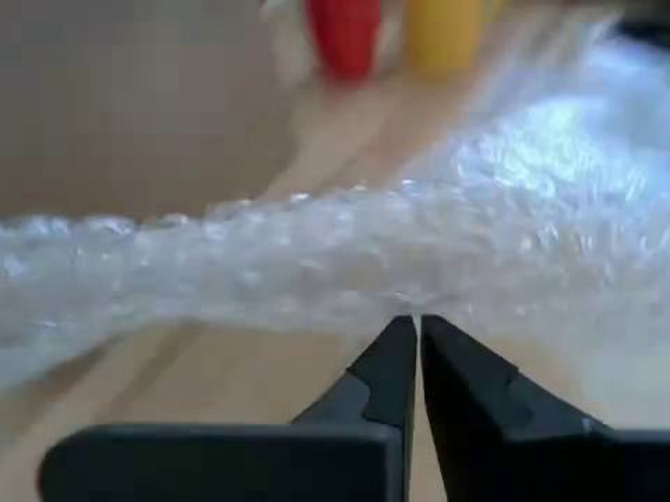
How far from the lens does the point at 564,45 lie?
470 millimetres

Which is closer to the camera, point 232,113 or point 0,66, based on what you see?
point 0,66

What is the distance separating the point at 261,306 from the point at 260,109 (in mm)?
153

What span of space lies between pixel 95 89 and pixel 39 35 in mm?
33

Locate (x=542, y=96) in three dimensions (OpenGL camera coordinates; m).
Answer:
(0.195, 0.145, -0.413)

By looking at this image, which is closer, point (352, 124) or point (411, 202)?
point (411, 202)

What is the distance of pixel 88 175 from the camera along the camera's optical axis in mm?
259

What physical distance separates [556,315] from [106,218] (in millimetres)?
280

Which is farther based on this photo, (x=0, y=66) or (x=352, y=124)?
(x=352, y=124)

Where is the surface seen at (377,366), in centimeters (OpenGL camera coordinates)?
(0.7, -1.9, -7.4)

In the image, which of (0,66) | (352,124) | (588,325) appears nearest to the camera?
(0,66)

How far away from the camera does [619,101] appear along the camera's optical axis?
15.42 inches

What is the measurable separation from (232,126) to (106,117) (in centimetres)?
9.7

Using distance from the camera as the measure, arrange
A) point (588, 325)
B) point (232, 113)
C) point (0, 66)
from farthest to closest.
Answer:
point (232, 113), point (588, 325), point (0, 66)

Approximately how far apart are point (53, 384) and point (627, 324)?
1.146 feet

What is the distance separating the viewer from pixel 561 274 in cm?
28.2

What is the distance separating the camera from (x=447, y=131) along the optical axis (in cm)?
39.8

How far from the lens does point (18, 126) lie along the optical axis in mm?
221

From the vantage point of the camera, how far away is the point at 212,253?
0.32 metres

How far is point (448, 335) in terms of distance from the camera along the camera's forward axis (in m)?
0.09

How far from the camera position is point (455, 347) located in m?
0.08

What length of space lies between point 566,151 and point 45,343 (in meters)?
0.41

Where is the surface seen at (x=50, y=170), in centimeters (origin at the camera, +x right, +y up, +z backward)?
(-14.7, 4.2, -24.3)
